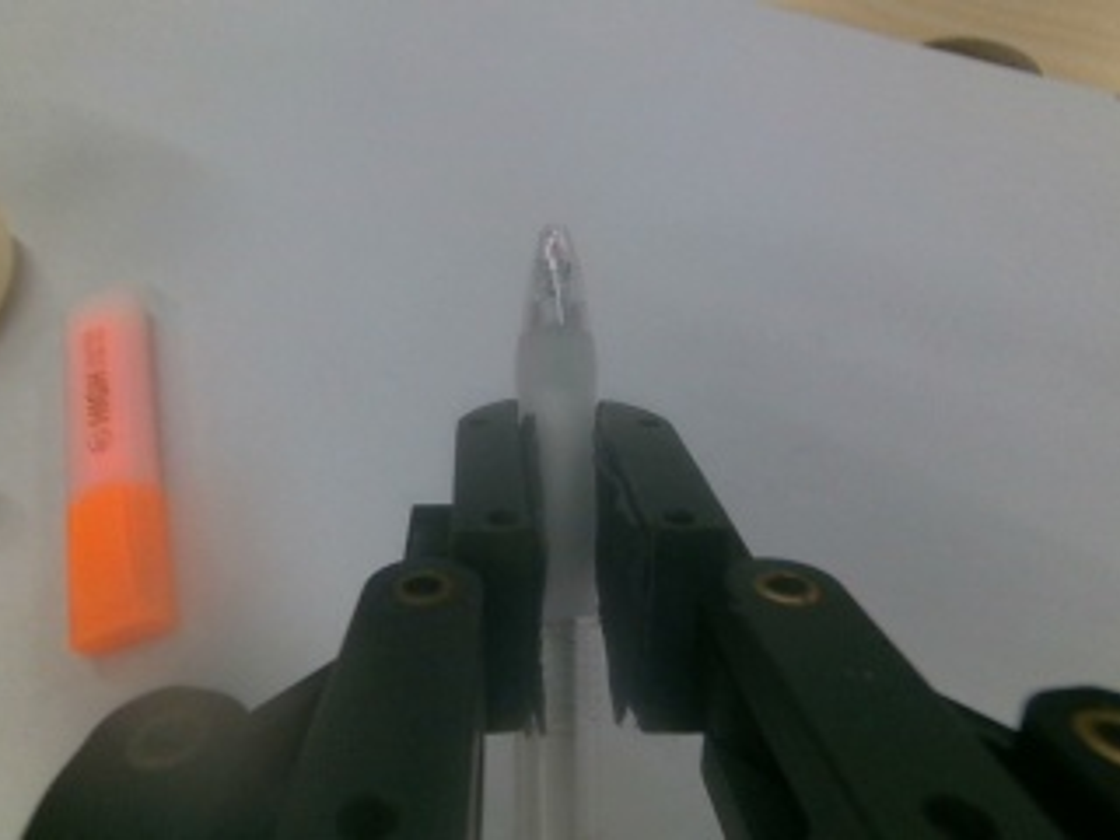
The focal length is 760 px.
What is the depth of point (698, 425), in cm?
19.8
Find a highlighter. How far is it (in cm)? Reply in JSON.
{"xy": [120, 582], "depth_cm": 18.6}
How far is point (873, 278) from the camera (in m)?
0.213
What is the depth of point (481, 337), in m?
0.225
